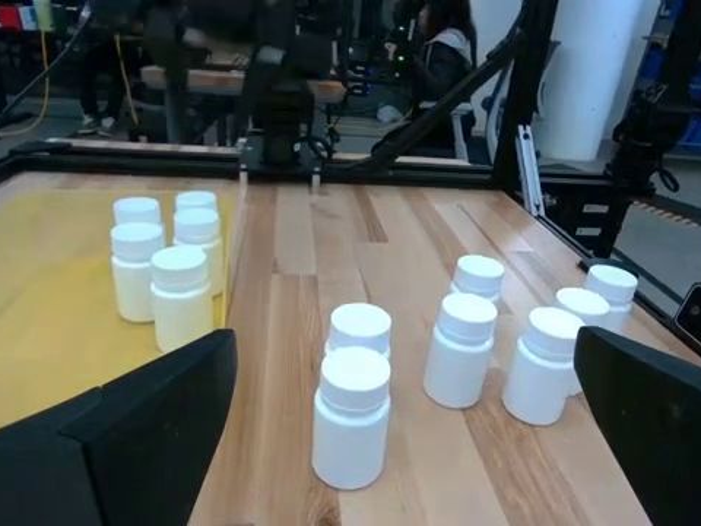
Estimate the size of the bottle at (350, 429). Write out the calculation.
Actual size ≈ 7.8 cm
Edge pixels: (348, 489), (355, 349)
Apparent size = sqrt((355 - 348)^2 + (489 - 349)^2) = 140 px
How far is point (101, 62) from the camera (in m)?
3.382
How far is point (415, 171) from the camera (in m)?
0.767
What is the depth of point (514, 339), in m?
0.401
